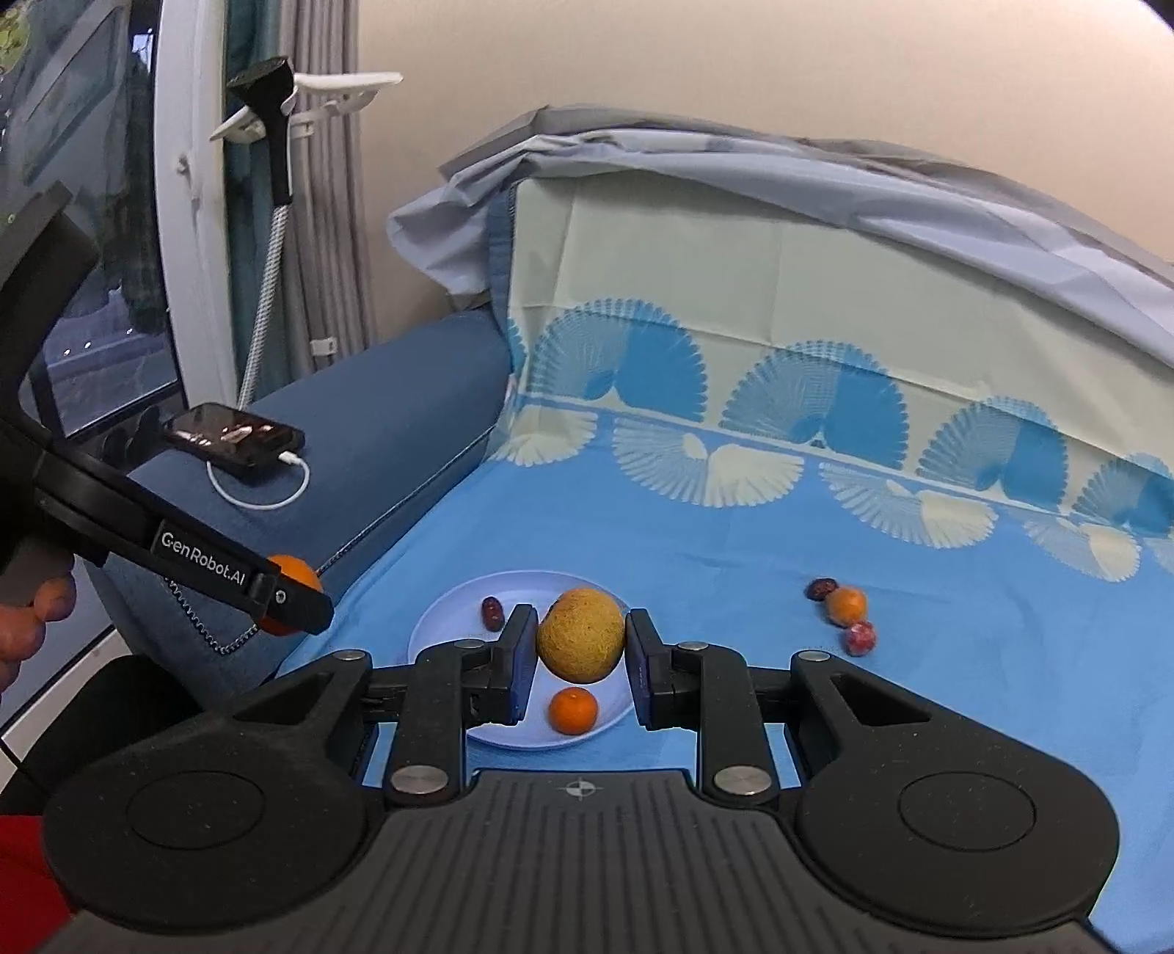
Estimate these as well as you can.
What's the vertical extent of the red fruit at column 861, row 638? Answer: The red fruit at column 861, row 638 stands 0.025 m high.
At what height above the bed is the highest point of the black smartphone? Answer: The top of the black smartphone is 0.198 m above the bed.
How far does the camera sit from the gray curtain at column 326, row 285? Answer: The range from the camera to the gray curtain at column 326, row 285 is 0.956 m.
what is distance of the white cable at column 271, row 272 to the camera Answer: From the lens, the white cable at column 271, row 272 is about 0.737 m away.
